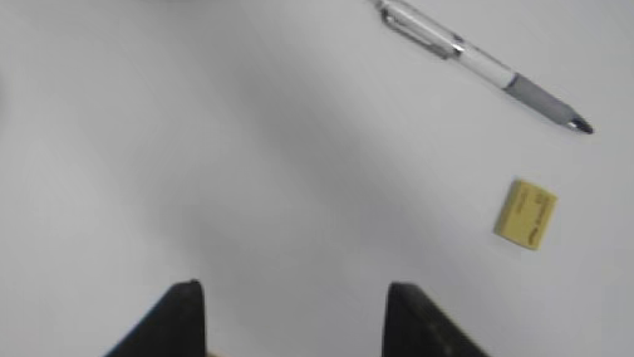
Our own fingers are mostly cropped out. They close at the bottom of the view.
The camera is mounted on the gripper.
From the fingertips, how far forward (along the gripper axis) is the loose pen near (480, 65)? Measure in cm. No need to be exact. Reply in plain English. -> The loose pen near (480, 65) lies ahead of the gripper tips, along the gripper axis, by 23 cm.
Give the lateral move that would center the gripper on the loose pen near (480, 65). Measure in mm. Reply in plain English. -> Laterally, the loose pen near (480, 65) lies away from the gripper tips by 104 mm right.
